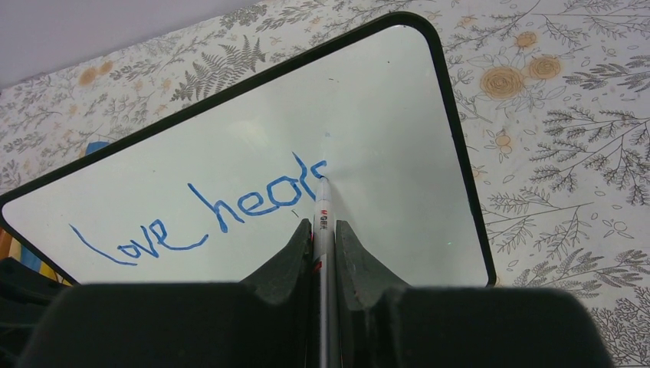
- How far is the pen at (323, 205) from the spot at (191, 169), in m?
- My estimate is 0.085 m.
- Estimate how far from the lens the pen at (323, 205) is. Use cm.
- Its depth is about 16.9 cm.
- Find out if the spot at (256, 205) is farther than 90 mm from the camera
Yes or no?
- Yes.
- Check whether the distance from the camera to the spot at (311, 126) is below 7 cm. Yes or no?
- No.
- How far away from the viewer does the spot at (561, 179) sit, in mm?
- 287 mm from the camera.
